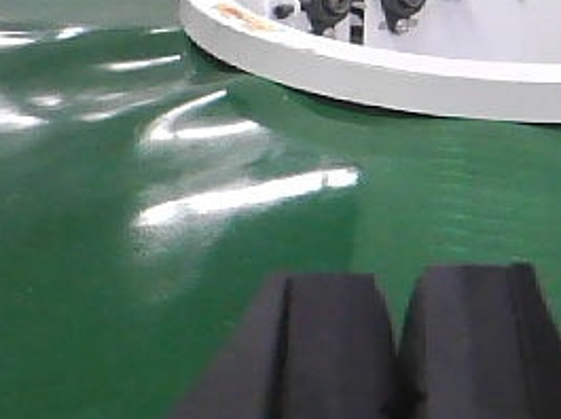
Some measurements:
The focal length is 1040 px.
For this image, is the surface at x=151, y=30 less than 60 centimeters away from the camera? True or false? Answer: False
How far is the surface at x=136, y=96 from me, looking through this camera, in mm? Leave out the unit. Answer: 755
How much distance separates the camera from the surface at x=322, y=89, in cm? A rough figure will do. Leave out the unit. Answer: 75
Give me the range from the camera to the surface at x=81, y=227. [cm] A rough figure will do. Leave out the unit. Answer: 57
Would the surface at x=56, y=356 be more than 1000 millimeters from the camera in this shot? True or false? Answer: False
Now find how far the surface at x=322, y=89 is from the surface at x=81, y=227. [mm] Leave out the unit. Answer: 241
